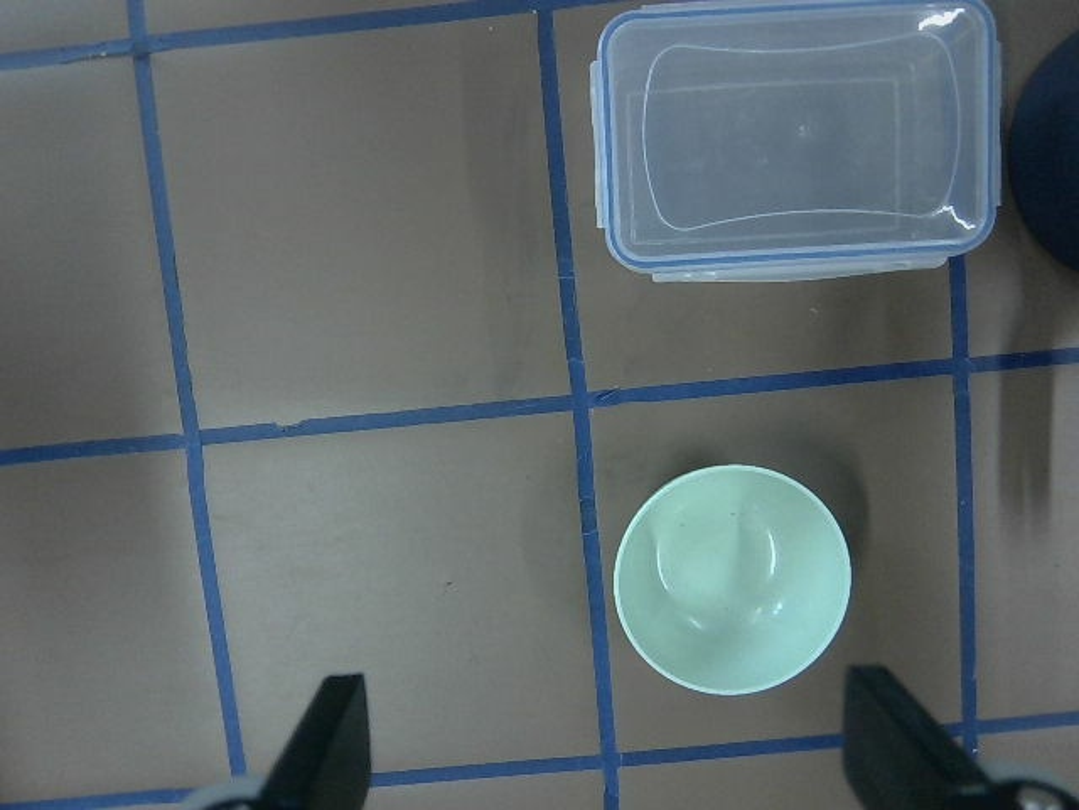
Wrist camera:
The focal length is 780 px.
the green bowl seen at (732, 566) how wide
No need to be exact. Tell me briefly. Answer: roughly 0.13 m
